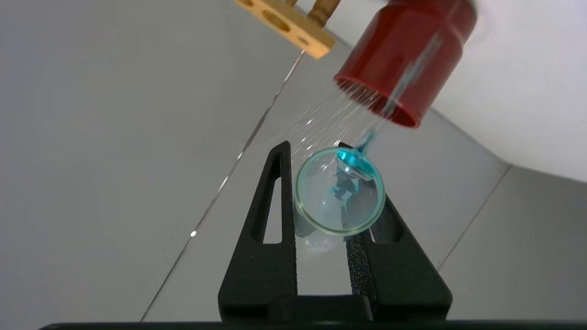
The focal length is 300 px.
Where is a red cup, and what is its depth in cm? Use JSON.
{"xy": [412, 23], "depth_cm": 21.1}
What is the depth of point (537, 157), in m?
0.402
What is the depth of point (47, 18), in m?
0.354
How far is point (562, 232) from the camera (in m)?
0.566
